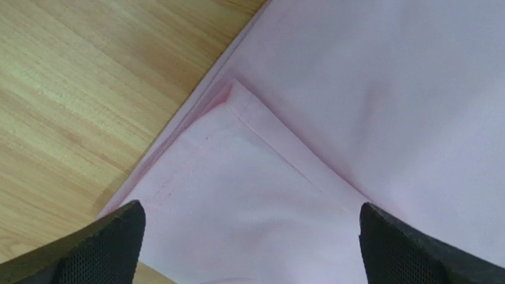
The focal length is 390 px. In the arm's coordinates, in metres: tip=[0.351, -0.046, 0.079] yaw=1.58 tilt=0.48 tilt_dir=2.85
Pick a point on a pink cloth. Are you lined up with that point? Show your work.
Pink cloth: pixel (415, 88)
Spot straight below the gripper: (231, 140)
Offset right in the image ≈ 0.105 m
Offset up in the image ≈ 0.028 m
Image right, in the arm's axes = (cos(yaw), sin(yaw)) = (cos(1.58), sin(1.58)) = (-0.009, 1.000)
Image up, in the arm's axes = (-sin(yaw), cos(yaw)) = (-1.000, -0.009)
Move = offset right × image right + offset up × image up = 0.105 × (-0.009, 1.000) + 0.028 × (-1.000, -0.009) = (-0.029, 0.105) m
New position = tip + move = (0.351, -0.046) + (-0.029, 0.105) = (0.322, 0.059) m
Length of the move = √((-0.029)² + 0.105²) = 0.109 m
Lined up (within 0.02 m)? 0.109 ≥ 0.02, so no
